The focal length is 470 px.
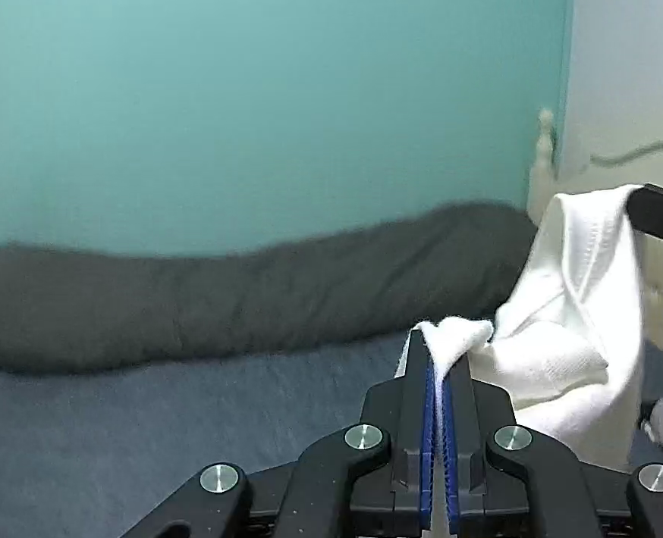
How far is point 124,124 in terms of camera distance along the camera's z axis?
1.175 m

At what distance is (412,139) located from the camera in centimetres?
139.5

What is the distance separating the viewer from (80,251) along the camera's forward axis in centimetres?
125.4

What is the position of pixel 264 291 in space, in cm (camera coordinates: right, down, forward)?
(-17.4, 5.9, 121.5)

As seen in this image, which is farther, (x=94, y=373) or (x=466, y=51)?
(x=466, y=51)

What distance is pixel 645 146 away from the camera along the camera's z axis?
1072 mm

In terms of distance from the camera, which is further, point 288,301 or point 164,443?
point 288,301

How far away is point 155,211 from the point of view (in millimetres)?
1288

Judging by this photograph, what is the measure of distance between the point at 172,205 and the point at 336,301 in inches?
21.19

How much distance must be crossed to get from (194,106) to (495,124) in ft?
3.111

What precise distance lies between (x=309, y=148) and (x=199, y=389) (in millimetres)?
724

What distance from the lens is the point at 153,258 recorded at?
1.315m

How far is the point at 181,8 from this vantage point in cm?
108.8

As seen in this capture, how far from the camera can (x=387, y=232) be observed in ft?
4.584

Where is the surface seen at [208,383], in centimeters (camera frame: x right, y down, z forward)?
(-30.0, 27.5, 109.3)

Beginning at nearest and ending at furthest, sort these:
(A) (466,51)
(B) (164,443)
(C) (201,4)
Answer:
(B) (164,443) → (C) (201,4) → (A) (466,51)

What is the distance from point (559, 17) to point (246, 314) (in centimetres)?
137.6
